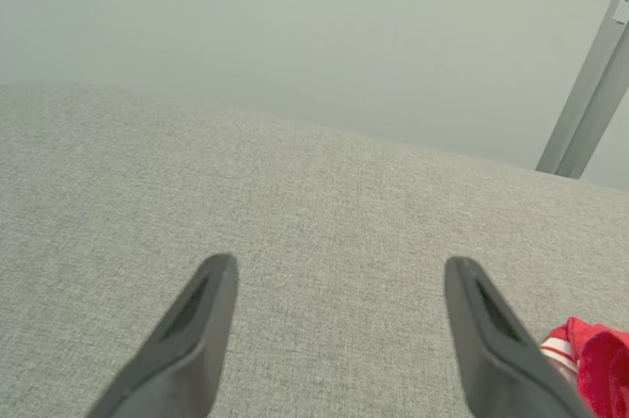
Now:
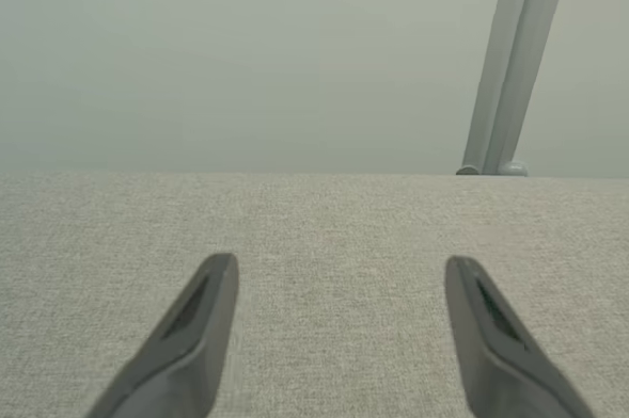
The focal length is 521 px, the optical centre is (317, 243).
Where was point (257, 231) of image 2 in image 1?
[383, 172]
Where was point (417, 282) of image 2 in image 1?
[499, 226]
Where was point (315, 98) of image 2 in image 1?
[418, 90]
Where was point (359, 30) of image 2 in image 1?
[470, 38]
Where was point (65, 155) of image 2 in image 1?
[197, 99]
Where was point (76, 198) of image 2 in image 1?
[247, 125]
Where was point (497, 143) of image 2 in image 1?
[569, 160]
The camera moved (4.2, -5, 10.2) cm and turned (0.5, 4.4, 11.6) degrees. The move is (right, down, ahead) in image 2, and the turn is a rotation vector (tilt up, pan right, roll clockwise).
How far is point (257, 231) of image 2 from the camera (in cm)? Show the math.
Match in image 1: (383, 172)
Lens distortion: small
With the camera's turn undone = (383, 172) rotated by (-0.5, -4.4, -11.6) degrees = (328, 169)
Disparity in x = 328 - 257 = 71 px
Pixels from centre = 328 - 317 = 11 px
Depth = (focal length * move right - pixels from centre * move ahead) / disparity = (521 * 4.2 - 11 * 10.2) / 71 = (2188.2 - 112.2) / 71 = 2076 / 71 = 29.2 cm
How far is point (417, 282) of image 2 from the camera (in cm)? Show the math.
Match in image 1: (499, 226)
Lens distortion: small
With the camera's turn undone = (499, 226) rotated by (-0.5, -4.4, -11.6) degrees = (449, 199)
Disparity in y = 199 - 282 = -83 px
Pixels from centre = 199 - 243 = -44 px
Depth = (focal length * move down - pixels from centre * move ahead) / disparity = (521 * (-5) - (-44) * 10.2) / (-83) = (-2605 - (-448.8)) / (-83) = -2156.2 / (-83) = 26.0 cm
